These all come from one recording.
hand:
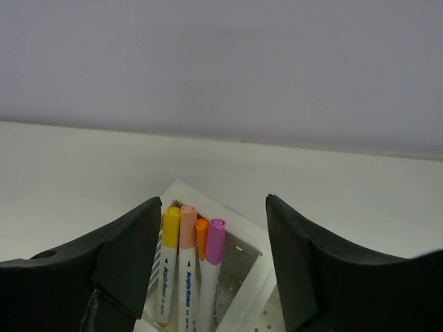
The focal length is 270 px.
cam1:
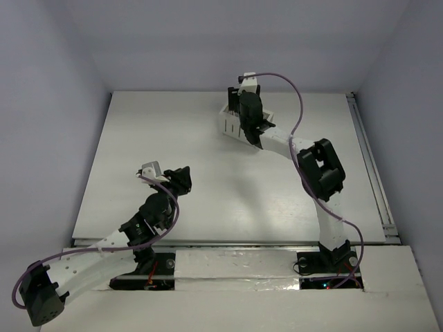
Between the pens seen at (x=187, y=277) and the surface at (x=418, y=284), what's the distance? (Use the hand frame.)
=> 0.177m.
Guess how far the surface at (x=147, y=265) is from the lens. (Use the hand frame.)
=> 0.123m.
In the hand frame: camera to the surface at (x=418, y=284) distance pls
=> 0.039m.
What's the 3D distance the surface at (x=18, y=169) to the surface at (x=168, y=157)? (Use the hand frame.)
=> 0.205m.
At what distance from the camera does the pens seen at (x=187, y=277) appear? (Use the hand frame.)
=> 0.196m.
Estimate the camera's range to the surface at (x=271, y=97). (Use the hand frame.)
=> 0.342m.
